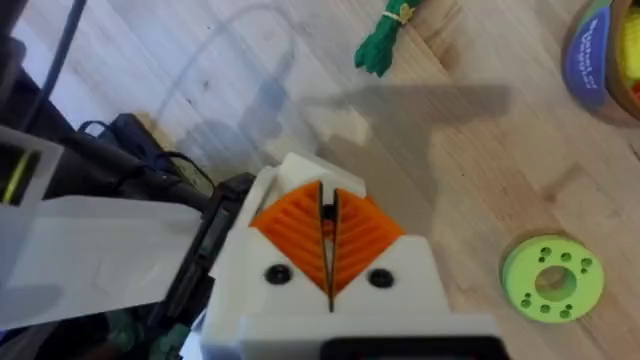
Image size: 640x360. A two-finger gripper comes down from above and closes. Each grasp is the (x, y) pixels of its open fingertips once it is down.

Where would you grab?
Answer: [[504, 307], [546, 275]]

